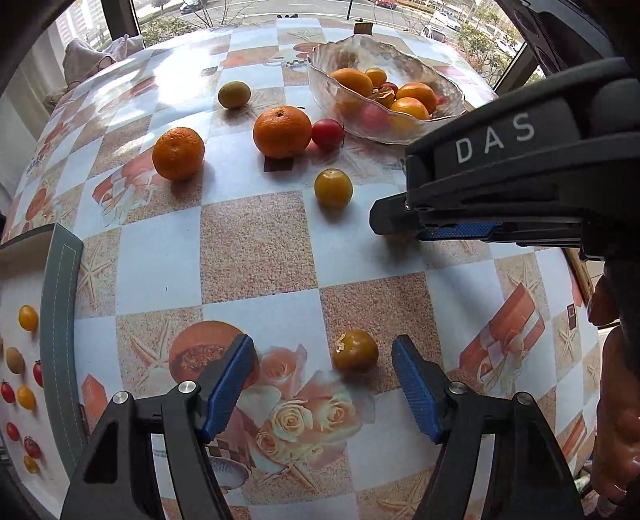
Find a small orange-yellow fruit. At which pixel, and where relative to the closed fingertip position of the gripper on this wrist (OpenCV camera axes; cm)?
(355,351), offset (1.5, 0.0, -2.3)

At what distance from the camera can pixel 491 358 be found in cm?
13.0

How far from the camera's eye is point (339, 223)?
0.144 m

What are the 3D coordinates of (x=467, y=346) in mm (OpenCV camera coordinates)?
(91, 46, 131)

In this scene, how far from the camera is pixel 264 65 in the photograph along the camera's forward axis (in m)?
0.189

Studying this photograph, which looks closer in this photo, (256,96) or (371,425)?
(371,425)

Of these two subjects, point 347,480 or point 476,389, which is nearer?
point 347,480

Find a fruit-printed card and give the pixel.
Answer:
(21, 360)

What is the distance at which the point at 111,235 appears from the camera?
0.413 ft

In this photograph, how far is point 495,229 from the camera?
0.325 ft

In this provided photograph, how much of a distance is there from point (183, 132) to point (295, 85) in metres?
0.123

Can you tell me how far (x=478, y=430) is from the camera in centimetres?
5.0

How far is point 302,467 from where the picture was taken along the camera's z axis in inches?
4.08

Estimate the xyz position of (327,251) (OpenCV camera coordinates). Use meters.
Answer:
(0.003, -0.012, 0.138)

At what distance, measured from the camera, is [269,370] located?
0.118 meters

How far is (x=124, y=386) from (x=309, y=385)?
115 mm

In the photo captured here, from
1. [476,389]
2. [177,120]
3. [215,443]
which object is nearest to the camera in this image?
[215,443]

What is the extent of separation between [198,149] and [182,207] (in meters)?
0.039

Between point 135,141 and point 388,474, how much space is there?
0.316 metres
